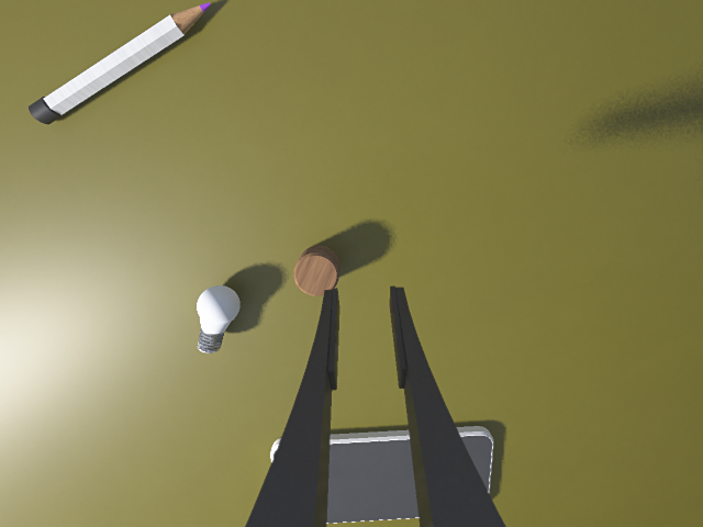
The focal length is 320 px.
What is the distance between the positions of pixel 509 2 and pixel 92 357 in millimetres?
323

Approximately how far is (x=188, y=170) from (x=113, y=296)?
9.5 centimetres

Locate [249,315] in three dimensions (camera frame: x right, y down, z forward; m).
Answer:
(-0.066, 0.034, 0.208)

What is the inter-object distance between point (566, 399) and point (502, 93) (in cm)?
21.0

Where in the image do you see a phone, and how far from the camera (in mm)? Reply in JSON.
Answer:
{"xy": [386, 473], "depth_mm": 235}

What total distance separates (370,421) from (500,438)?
0.321ft

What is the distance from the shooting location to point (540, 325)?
21.5 cm

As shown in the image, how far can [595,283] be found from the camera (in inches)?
8.21

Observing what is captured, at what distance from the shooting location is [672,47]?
174mm

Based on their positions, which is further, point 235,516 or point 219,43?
point 235,516

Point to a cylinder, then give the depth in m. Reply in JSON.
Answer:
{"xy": [316, 270], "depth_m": 0.178}

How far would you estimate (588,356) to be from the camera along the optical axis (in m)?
0.22

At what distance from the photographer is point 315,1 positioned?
16.4 cm

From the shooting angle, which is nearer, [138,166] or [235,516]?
[138,166]

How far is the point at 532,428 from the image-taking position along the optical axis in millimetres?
237

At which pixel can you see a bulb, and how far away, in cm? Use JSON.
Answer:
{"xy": [215, 316], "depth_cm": 18.3}

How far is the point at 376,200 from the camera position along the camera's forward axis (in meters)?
0.19

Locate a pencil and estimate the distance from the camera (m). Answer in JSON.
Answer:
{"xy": [115, 65], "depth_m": 0.161}

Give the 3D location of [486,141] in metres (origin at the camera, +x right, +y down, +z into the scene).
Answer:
(0.077, -0.070, 0.184)

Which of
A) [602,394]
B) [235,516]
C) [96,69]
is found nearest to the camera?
[96,69]

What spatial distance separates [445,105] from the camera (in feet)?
0.58
